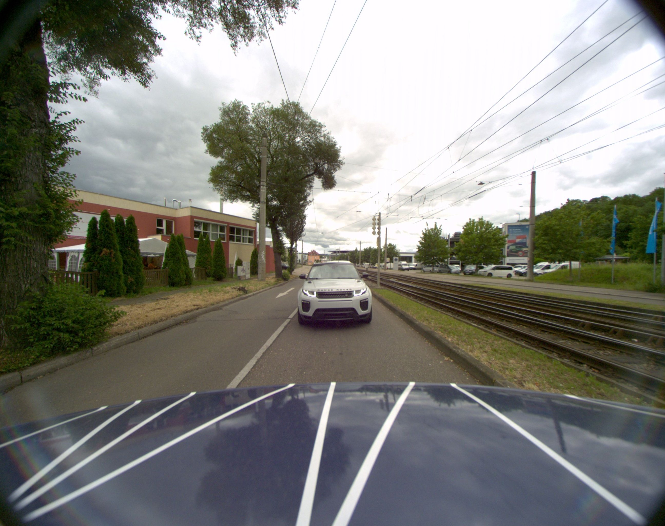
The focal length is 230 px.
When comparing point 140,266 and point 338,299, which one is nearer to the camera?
point 338,299

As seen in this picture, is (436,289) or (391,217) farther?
(391,217)

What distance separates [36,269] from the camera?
3.73m

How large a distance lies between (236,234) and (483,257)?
1315 inches

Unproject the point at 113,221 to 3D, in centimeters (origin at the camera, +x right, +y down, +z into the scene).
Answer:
(-948, -190, 1004)

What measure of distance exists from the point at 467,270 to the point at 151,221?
43588mm

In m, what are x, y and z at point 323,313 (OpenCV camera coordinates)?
(-0.23, 1.07, 5.22)

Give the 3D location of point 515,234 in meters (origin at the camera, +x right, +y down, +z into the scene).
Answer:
(40.30, -6.79, 51.77)

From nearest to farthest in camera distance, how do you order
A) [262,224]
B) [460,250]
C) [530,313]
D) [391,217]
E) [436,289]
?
1. [530,313]
2. [436,289]
3. [262,224]
4. [391,217]
5. [460,250]

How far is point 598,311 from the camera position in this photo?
852 centimetres

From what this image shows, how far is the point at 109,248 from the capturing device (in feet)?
30.7

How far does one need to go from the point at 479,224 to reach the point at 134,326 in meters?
37.9

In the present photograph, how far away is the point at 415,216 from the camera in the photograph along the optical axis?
20.8 meters

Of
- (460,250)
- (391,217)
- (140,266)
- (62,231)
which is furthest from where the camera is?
(460,250)

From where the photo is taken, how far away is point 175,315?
6.97m

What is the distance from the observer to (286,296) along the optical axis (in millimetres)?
12709

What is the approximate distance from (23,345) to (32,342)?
11 centimetres

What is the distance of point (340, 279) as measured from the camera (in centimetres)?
741

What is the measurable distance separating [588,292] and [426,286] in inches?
432

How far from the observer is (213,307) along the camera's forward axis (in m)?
8.68

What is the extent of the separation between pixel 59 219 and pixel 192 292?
8224 millimetres

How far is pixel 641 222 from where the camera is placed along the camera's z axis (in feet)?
94.6

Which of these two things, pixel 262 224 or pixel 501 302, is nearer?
pixel 501 302
